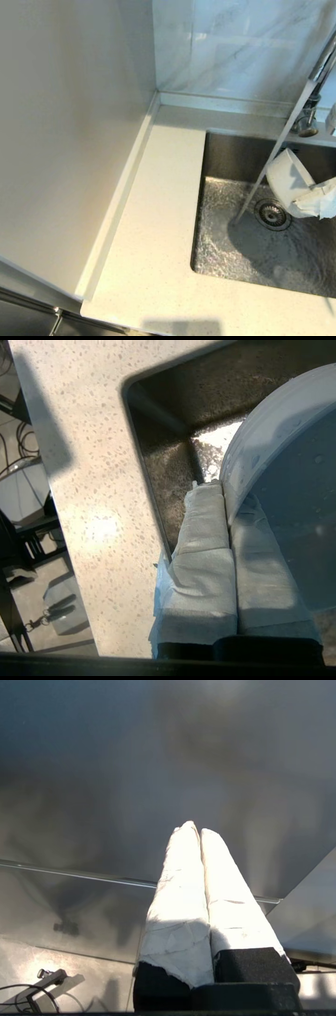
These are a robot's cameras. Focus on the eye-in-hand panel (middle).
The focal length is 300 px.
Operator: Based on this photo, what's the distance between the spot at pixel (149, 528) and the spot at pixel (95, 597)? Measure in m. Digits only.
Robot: 0.094
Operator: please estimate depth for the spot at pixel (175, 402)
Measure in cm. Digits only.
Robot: 36.2
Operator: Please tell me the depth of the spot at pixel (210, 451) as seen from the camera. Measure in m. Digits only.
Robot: 0.475
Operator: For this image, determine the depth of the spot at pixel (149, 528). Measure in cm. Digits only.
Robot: 29.0
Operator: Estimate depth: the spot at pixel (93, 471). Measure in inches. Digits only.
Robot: 11.9
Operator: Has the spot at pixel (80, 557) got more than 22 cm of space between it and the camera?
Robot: Yep
